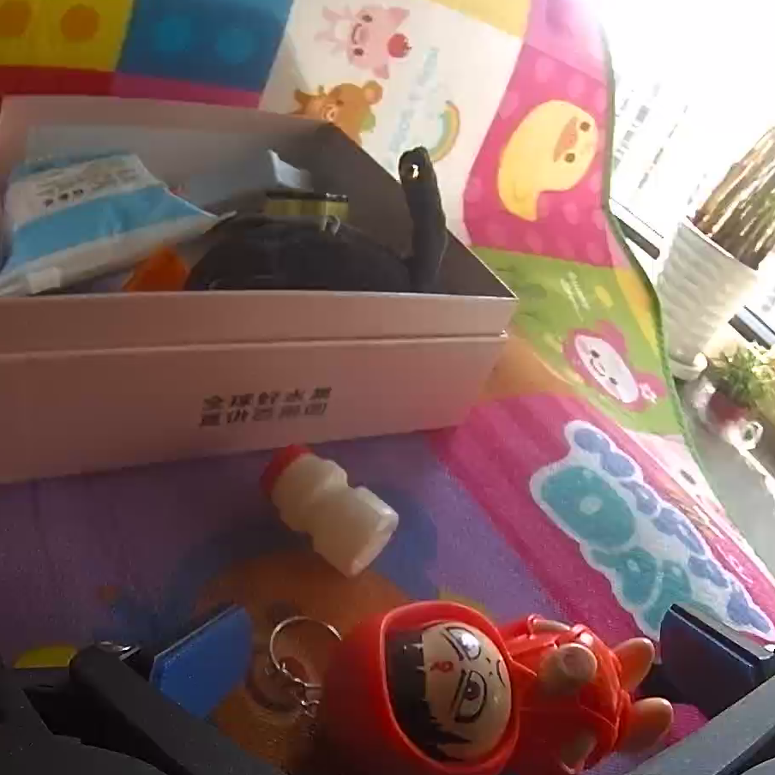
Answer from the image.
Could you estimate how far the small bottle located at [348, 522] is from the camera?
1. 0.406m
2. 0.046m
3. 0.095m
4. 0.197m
4. 0.197m
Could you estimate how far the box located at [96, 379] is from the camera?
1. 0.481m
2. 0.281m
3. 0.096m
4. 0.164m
4. 0.164m
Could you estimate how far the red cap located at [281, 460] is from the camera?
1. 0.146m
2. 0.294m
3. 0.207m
3. 0.207m
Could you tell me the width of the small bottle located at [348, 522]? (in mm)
22mm
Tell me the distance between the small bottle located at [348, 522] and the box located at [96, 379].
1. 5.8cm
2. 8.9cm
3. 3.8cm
2. 8.9cm
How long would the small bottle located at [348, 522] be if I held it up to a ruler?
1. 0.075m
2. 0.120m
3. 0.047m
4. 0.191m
3. 0.047m
